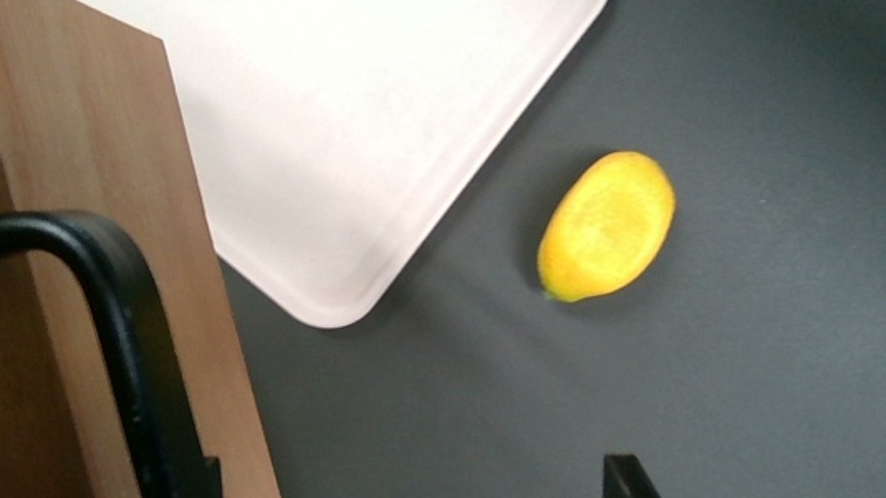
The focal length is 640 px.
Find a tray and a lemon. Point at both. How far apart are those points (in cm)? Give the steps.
Tray: pixel (361, 10), depth ≈ 35.8 cm
Lemon: pixel (608, 229), depth ≈ 31.7 cm
Difference in the image plane ≈ 17.9 cm
Depth difference = 35.8 − 31.7 = 4.1 cm
Distance = √(difference in the image plane² + depth difference²) = √(17.9² + 4.1²) = 18.4 cm
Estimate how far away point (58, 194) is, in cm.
16.2
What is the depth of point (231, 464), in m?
0.20
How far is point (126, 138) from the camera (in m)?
0.20
